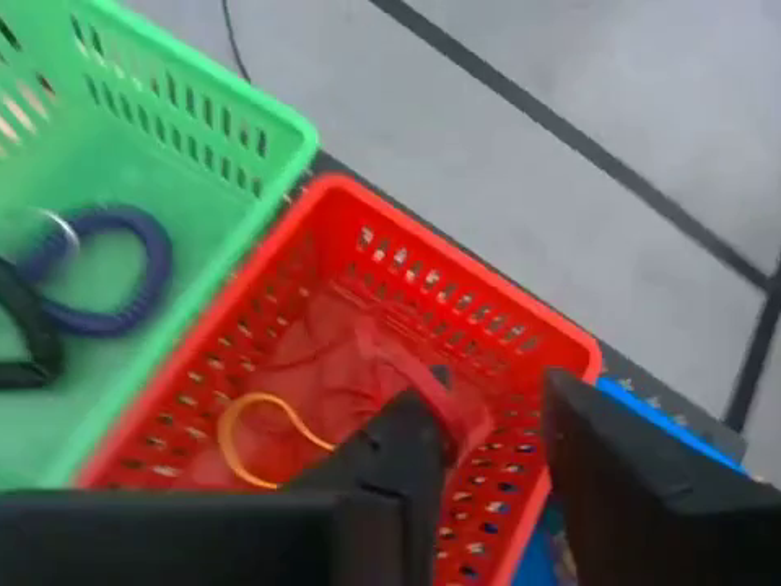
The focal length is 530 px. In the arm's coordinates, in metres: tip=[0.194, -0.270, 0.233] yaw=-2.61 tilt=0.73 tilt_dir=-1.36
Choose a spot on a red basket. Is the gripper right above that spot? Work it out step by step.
Red basket: at (425, 326)
Where the gripper would land: (408, 425)
Error right in the picture ≈ 0.004 m
Error up in the picture ≈ 0.038 m
Picture right, in the arm's axes = (cos(yaw), sin(yaw)) = (cos(-2.61), sin(-2.61)) = (-0.862, -0.507)
Picture up, in the arm's axes = (-sin(yaw), cos(yaw)) = (0.507, -0.862)
Move = error right × picture right + error up × picture up = 0.004 × (-0.862, -0.507) + 0.038 × (0.507, -0.862) = (0.016, -0.035) m
New position = tip + move = (0.194, -0.270) + (0.016, -0.035) = (0.210, -0.305) m
Length of the move = √(0.016² + (-0.035)²) = 0.038 m
Lined up (within 0.02 m)? 0.038 ≥ 0.02, so no
